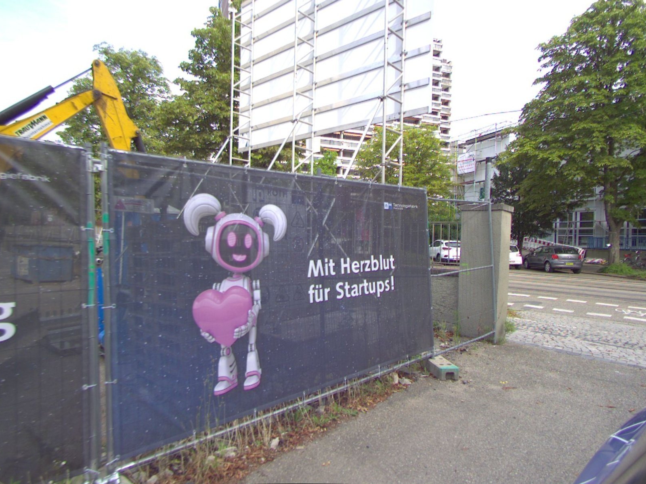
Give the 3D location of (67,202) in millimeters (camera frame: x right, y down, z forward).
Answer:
(-1409, -209, 2131)

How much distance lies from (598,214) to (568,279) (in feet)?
63.3

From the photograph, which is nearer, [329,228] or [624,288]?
[329,228]

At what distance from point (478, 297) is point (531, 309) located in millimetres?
5050

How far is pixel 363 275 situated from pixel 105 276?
2.30m

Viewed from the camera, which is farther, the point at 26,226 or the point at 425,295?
the point at 425,295

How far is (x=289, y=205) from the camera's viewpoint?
10.9 feet

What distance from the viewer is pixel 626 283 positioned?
1653 cm

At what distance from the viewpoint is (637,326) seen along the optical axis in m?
8.29

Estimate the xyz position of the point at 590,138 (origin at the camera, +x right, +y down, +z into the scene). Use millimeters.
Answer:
(14122, -5320, 22021)

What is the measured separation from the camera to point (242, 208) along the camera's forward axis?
290cm

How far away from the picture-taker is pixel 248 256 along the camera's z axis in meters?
2.97

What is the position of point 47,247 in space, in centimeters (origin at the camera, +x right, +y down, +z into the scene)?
(-146, 3, 205)

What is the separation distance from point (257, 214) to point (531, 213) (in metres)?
28.1

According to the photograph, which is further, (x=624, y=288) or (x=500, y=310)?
(x=624, y=288)

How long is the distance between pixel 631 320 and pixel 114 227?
35.5 feet

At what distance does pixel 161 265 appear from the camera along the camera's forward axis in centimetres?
247

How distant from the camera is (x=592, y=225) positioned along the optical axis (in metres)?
33.1

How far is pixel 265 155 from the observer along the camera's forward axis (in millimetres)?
14955

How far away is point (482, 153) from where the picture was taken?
4143cm

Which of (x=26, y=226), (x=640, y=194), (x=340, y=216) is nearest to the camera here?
(x=26, y=226)

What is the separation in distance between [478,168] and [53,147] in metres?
43.8

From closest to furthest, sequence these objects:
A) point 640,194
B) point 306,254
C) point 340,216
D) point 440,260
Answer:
point 306,254 → point 340,216 → point 440,260 → point 640,194
